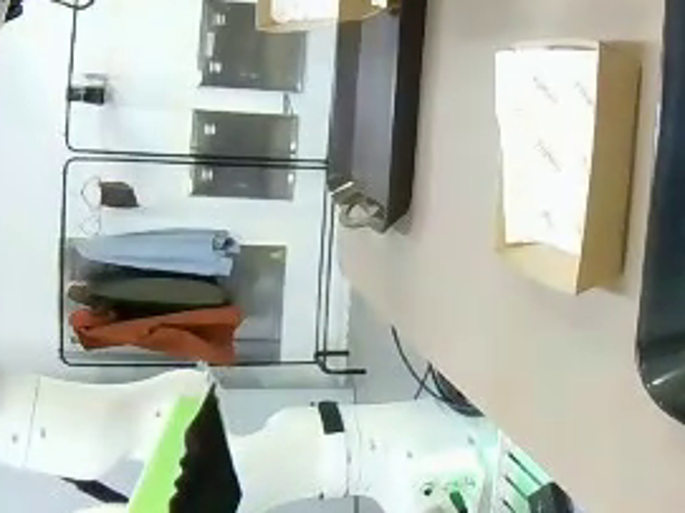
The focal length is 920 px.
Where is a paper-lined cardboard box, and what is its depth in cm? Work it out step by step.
Pixel: (567, 94)
Edge pixels: (567, 41), (567, 291)
Apparent size = 291 - 41 = 250 px
Actual size ≈ 14.9 cm
Depth = focal length · actual size / apparent size = 920 · 14.9 / 250 = 54.8 cm
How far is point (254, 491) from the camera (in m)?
0.951
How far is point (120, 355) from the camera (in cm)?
378.3
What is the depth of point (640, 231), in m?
0.494
